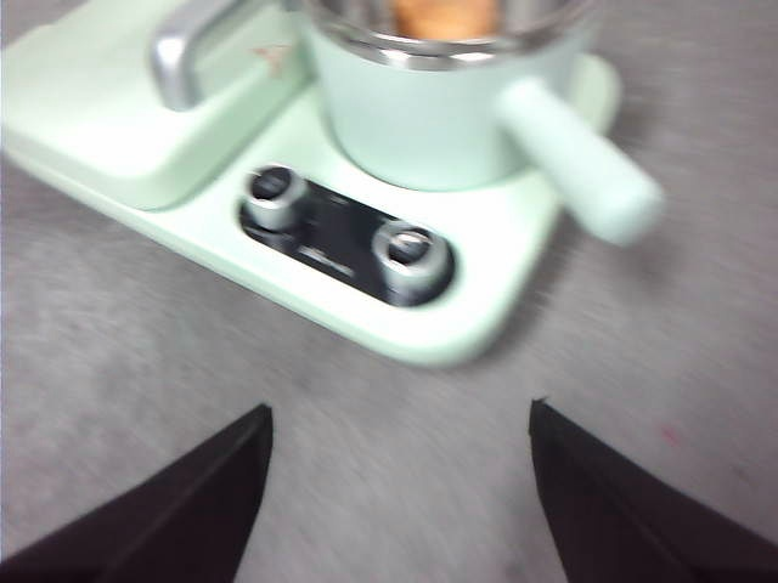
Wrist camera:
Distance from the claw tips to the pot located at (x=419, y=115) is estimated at 18.7 cm.
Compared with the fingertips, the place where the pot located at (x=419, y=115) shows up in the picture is higher.
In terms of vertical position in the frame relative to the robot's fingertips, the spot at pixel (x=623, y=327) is further up.
